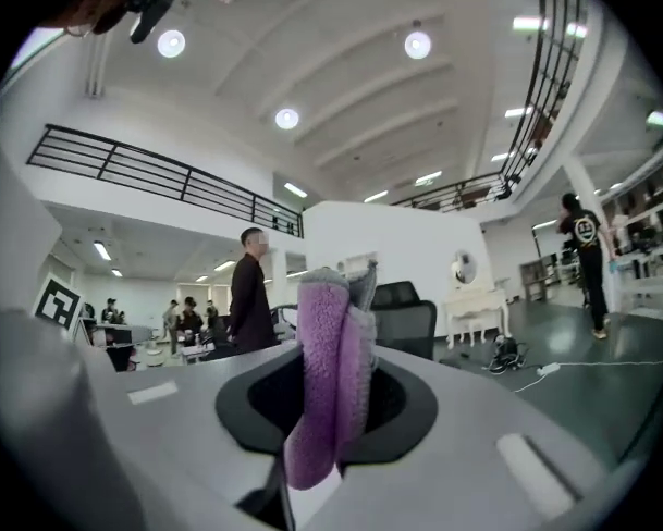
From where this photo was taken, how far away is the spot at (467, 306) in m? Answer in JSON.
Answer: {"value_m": 2.15}
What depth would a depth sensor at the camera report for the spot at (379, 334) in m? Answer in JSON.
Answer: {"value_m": 1.03}
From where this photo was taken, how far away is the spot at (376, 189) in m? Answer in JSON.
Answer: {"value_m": 7.05}
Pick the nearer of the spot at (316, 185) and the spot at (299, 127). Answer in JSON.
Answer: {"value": "spot at (299, 127)"}
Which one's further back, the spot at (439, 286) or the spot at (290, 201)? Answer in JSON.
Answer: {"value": "spot at (290, 201)"}
